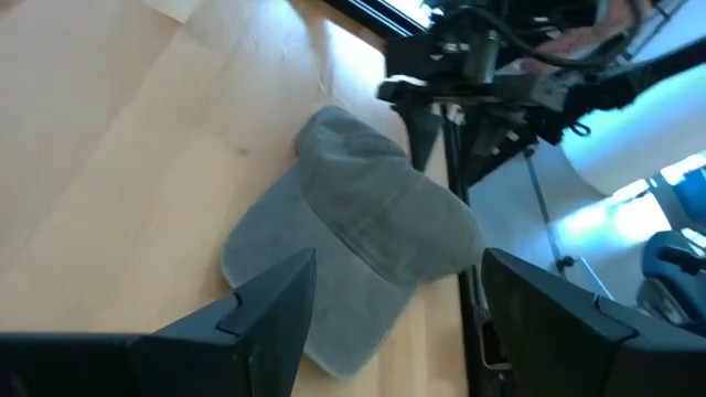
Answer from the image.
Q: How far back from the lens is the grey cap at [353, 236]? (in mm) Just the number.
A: 251
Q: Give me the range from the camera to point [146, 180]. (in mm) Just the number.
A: 245
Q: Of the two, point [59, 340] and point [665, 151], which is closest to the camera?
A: point [59, 340]
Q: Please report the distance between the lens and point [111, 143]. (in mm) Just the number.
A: 245
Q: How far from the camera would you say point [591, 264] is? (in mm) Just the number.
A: 1953
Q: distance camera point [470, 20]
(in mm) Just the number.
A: 301
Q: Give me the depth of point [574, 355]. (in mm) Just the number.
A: 58
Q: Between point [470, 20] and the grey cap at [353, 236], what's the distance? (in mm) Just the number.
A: 210
